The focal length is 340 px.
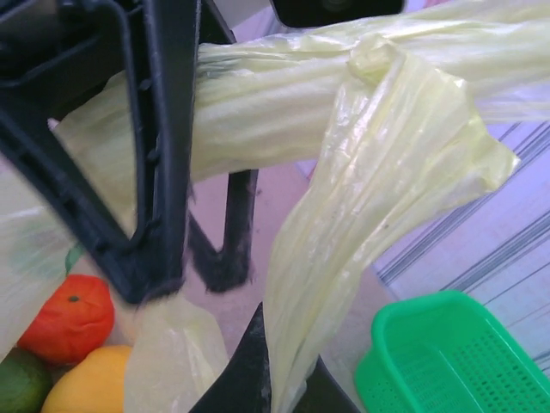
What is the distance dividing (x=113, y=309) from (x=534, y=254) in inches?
20.73

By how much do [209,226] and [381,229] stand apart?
0.444 meters

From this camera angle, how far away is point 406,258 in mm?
600

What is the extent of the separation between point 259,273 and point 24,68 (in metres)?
0.415

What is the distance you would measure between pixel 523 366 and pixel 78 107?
1.913ft

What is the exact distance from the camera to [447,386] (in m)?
0.481

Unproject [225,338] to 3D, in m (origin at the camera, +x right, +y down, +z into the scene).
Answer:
(-0.054, 0.154, 0.388)

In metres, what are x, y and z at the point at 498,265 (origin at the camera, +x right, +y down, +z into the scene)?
(0.330, 0.089, 0.490)

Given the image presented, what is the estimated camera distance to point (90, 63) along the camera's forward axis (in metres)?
0.093

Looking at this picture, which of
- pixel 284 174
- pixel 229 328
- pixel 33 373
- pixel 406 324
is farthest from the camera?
pixel 284 174

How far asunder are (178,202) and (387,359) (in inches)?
13.51

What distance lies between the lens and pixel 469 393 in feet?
1.602

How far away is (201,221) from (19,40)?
16.55 inches

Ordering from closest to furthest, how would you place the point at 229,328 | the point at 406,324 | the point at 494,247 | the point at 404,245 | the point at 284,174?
the point at 229,328, the point at 406,324, the point at 494,247, the point at 404,245, the point at 284,174

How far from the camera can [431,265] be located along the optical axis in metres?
0.564

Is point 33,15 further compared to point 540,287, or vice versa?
point 540,287

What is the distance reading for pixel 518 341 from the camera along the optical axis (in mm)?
474

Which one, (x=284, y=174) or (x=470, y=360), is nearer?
(x=470, y=360)

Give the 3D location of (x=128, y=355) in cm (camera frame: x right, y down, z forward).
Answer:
(-13.0, 13.6, 30.3)

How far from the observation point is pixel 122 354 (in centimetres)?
30.1

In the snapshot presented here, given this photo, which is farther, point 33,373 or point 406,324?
point 406,324

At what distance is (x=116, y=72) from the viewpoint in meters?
0.097

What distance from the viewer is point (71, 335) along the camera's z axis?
0.282 m
